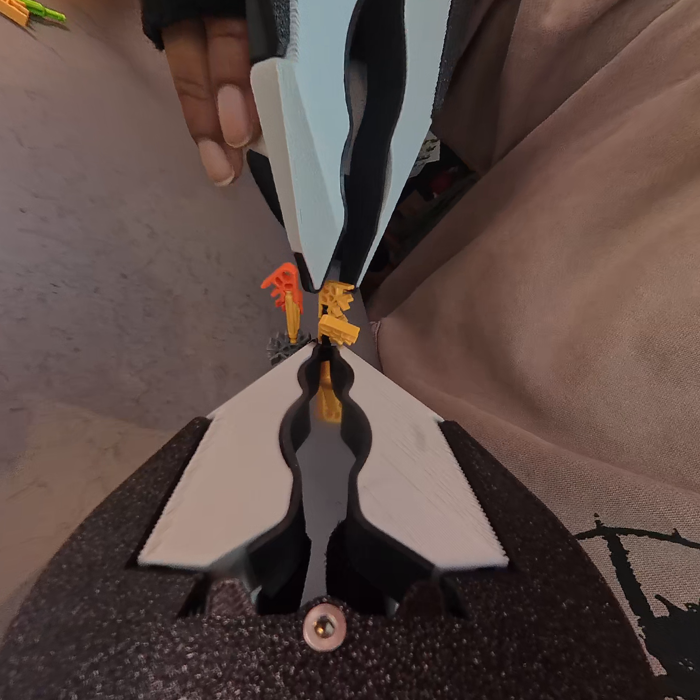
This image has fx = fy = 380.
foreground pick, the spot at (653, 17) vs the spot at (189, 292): spot at (189, 292)
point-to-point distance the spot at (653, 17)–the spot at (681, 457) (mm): 272
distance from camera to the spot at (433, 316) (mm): 317
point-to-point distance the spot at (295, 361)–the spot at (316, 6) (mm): 90
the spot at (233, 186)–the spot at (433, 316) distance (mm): 192
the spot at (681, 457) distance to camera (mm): 189
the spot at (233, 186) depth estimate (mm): 313
